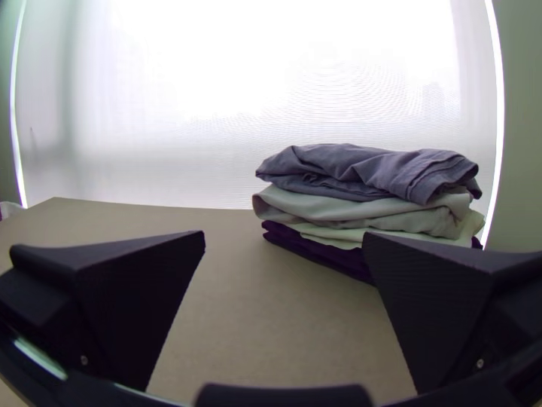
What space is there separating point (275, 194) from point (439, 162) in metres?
0.233

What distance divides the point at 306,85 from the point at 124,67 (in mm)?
534

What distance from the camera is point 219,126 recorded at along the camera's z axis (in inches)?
24.17

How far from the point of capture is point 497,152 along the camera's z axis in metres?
0.521

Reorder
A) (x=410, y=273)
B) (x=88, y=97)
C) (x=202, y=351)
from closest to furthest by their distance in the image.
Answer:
(x=410, y=273)
(x=202, y=351)
(x=88, y=97)

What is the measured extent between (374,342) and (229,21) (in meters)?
0.695

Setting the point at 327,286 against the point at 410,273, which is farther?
the point at 327,286

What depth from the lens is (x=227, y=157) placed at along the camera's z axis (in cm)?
63.3

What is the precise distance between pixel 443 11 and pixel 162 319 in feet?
2.630

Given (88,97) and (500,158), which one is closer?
(500,158)

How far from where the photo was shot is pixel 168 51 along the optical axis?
1.857ft

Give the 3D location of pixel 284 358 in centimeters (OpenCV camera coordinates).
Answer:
(1.1, 14.6, 21.1)

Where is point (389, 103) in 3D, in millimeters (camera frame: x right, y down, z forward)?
(283, -233, 537)

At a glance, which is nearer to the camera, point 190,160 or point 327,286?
point 327,286

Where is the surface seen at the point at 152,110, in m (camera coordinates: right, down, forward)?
(-0.330, -0.245, 0.624)

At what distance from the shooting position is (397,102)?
0.534 m

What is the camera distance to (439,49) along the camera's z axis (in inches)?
18.36

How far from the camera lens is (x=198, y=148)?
2.093 feet

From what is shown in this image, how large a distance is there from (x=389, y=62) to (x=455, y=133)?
255mm

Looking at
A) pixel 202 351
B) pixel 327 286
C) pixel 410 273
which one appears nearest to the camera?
pixel 410 273

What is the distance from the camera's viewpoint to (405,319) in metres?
0.071

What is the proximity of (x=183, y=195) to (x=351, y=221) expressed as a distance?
1.676 ft

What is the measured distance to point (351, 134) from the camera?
0.574m
